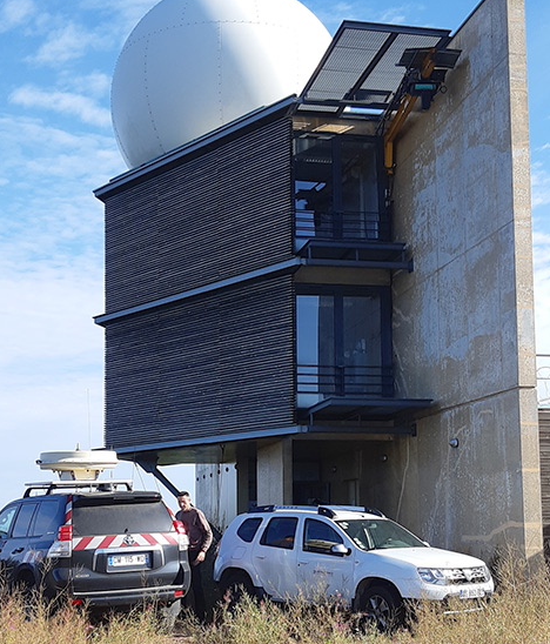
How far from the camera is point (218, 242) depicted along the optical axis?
25508mm

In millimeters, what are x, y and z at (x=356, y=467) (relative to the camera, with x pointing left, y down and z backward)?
(-2104, 3739, -26813)

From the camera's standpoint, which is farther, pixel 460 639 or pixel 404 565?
pixel 404 565

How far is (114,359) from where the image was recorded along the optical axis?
94.0 ft

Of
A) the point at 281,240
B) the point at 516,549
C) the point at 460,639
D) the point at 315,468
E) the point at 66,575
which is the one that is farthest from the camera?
the point at 315,468

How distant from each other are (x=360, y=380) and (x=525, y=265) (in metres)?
6.48

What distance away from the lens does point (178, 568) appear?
13.5m

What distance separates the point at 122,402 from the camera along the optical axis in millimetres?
28113

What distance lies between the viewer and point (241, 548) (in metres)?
16.3

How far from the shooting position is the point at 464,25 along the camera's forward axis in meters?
21.6

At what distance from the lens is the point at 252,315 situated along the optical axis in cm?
2465

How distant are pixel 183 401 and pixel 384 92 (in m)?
9.05

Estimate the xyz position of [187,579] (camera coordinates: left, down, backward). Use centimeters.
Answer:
(115, 338, -1361)

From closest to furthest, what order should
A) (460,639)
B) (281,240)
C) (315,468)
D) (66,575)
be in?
1. (460,639)
2. (66,575)
3. (281,240)
4. (315,468)

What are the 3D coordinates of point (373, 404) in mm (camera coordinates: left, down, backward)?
(-2074, 1751, -21992)

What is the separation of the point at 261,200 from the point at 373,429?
5991 mm

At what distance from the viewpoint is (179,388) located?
86.6 ft

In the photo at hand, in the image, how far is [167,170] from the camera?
1072 inches

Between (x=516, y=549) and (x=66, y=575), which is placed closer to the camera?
(x=66, y=575)

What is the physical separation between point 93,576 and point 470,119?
12.7 metres

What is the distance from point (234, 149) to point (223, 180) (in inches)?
31.4

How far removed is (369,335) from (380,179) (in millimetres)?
3826

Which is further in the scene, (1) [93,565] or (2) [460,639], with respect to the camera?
(1) [93,565]
